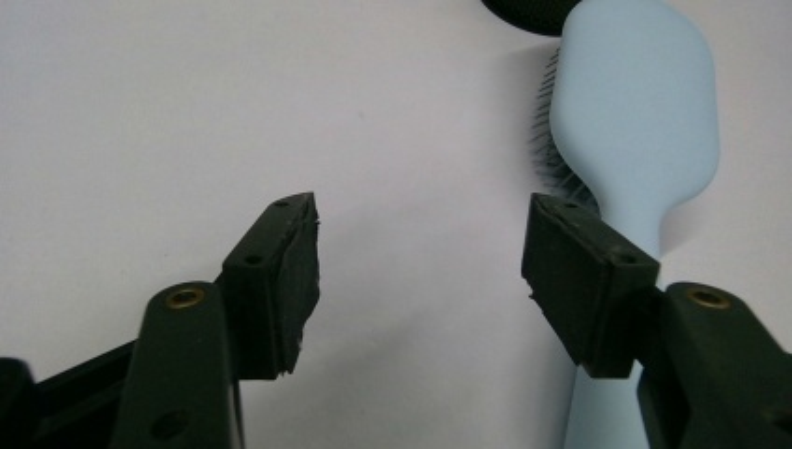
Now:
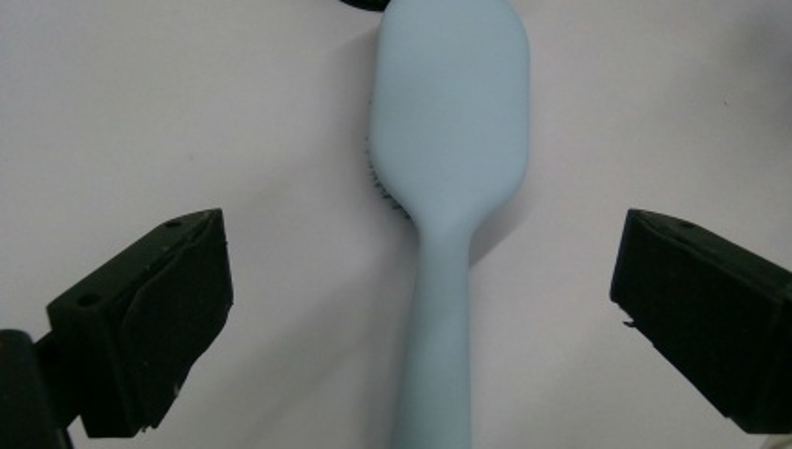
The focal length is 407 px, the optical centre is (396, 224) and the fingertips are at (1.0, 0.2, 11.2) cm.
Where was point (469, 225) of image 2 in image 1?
[663, 208]
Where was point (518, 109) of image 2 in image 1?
[706, 110]
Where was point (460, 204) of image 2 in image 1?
[653, 185]
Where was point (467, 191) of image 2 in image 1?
[661, 174]
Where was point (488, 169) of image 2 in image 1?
[681, 157]
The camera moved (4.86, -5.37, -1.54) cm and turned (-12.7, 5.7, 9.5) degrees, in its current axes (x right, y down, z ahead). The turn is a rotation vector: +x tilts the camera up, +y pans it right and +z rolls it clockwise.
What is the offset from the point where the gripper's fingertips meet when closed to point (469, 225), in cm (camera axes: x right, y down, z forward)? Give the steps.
Match in image 1: (663, 208)
Lens distortion: small
Corrected for the turn = (663, 208) rotated by (12.7, -5.7, -9.5) degrees = (605, 79)
Disparity in y = 79 - 225 = -146 px
Pixels from centre = 79 - 224 = -145 px
Depth = (focal length * move down - pixels from centre * move ahead) / disparity = (407 * (-5.37) - (-145) * (-1.54)) / (-146) = (-2185.59 - 223.3) / (-146) = -2408.89 / (-146) = 16.5 cm
Right of the camera = (x - centre x) * depth / focal length = (469 - 396) * 16.5 / 407 = 3.0 cm
Down from the camera = (y - centre y) * depth / focal length = (225 - 224) * 16.5 / 407 = 0.0 cm
Offset = (right, down, depth) - fingertips = (3.0, 0.0, 16.5) - (1.0, 0.2, 11.2) = (2.0, -0.2, 5.3) cm
Between the fingers? no
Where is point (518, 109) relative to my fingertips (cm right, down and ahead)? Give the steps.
Match in image 1: (706, 110)
Lens distortion: small
Corrected for the turn = (706, 110) rotated by (12.7, -5.7, -9.5) degrees = (643, -34)
Disparity in y = -34 - 109 = -143 px
Pixels from centre = -34 - 224 = -258 px
Depth = (focal length * move down - pixels from centre * move ahead) / disparity = (407 * (-5.37) - (-258) * (-1.54)) / (-143) = (-2185.59 - 397.32) / (-143) = -2582.91 / (-143) = 18.1 cm
Right of the camera = (x - centre x) * depth / focal length = (518 - 396) * 18.1 / 407 = 5.4 cm
Down from the camera = (y - centre y) * depth / focal length = (109 - 224) * 18.1 / 407 = -5.1 cm
Offset = (right, down, depth) - fingertips = (5.4, -5.1, 18.1) - (1.0, 0.2, 11.2) = (4.4, -5.3, 6.9) cm
Between the fingers? no
